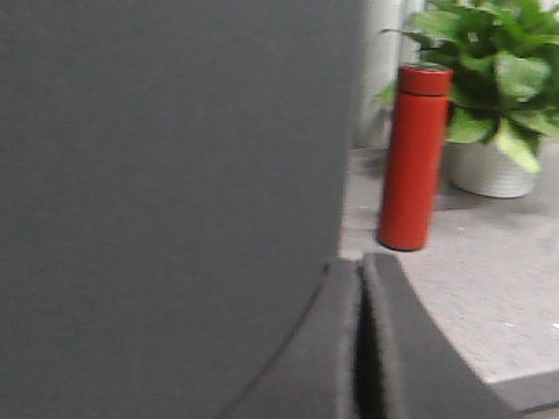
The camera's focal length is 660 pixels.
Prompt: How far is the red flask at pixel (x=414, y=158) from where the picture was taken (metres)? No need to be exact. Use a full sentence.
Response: Seen from the camera, the red flask at pixel (x=414, y=158) lies at a depth of 0.78 m.

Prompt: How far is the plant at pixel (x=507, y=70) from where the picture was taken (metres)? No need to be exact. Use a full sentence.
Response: Seen from the camera, the plant at pixel (x=507, y=70) lies at a depth of 0.87 m.

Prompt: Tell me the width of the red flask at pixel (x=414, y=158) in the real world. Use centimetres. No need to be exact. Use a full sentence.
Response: The estimated width of the red flask at pixel (x=414, y=158) is 6 cm.

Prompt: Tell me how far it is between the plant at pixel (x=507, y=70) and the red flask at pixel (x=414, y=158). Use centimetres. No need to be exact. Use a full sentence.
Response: From the plant at pixel (x=507, y=70) to the red flask at pixel (x=414, y=158) it is 19 cm.

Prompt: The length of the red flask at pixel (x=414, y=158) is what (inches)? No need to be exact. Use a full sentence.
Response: Judging from the image, the red flask at pixel (x=414, y=158) is about 9 in long.

